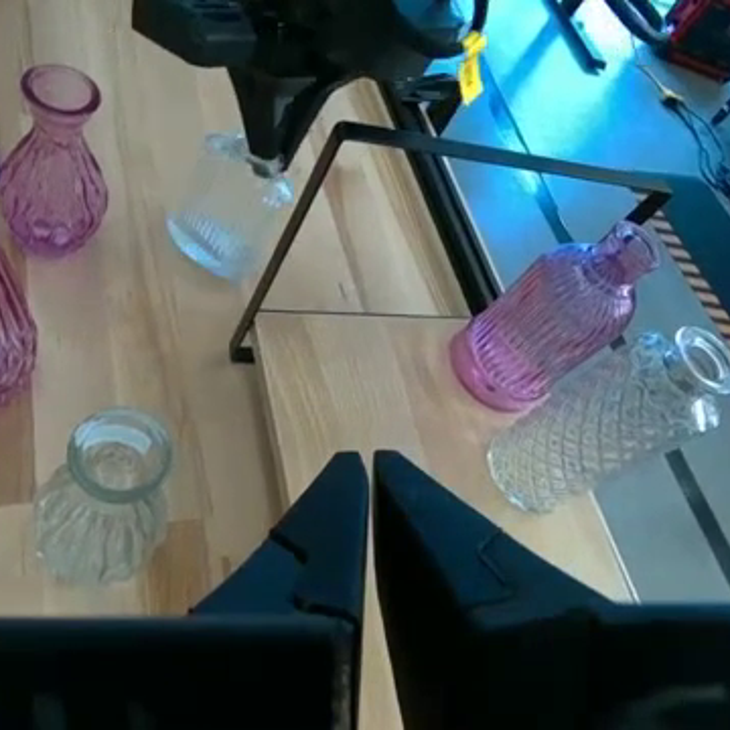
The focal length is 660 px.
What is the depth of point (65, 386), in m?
0.364
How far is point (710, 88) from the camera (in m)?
3.516
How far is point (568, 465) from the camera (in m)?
0.339
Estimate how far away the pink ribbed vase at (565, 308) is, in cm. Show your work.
Physical size ~ 13.2 cm
Edges: (473, 395), (648, 231)
Size in pixels = sqrt((648 - 473)**2 + (395 - 231)**2) = 240 px
Distance = focal length * physical size / size in pixels = 660 * 13.2 / 240 = 36.3 cm
